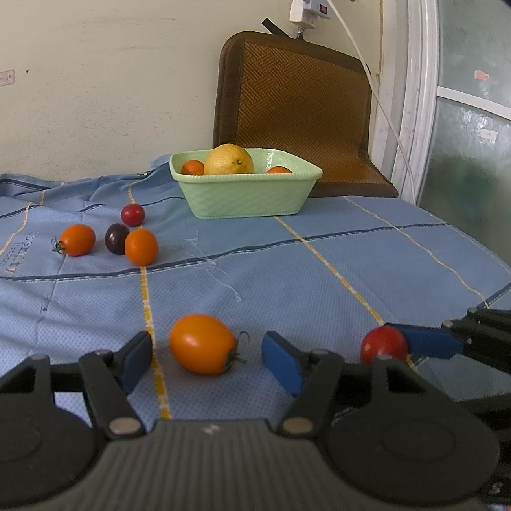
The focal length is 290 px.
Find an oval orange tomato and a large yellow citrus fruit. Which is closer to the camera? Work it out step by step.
Oval orange tomato: pixel (203, 344), depth ≈ 13.7 cm
Large yellow citrus fruit: pixel (230, 159), depth ≈ 34.6 cm
Compare the depths: 13.7 < 34.6
Closer to the camera: oval orange tomato
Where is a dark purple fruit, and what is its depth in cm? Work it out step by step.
Pixel: (116, 238)
Opposite edges: (112, 253), (119, 223)
Apparent size = √((119 - 112)² + (253 - 223)²) = 31 px
Real size ≈ 2.6 cm
Depth = focal length · real size / apparent size = 290 · 2.6 / 31 = 24.3 cm
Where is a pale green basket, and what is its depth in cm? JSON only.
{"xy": [243, 197], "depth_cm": 30.6}
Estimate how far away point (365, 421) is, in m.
0.06
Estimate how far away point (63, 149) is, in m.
0.40
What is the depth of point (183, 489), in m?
0.04
